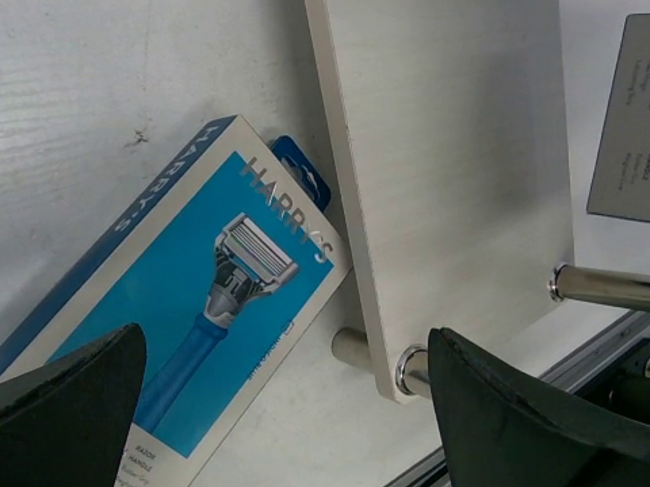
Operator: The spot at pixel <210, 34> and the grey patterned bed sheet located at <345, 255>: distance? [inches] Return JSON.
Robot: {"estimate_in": null}
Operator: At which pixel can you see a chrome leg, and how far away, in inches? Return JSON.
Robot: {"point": [646, 290], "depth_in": 14}
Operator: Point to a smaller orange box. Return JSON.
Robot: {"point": null}
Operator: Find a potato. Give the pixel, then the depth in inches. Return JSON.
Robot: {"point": null, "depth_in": null}
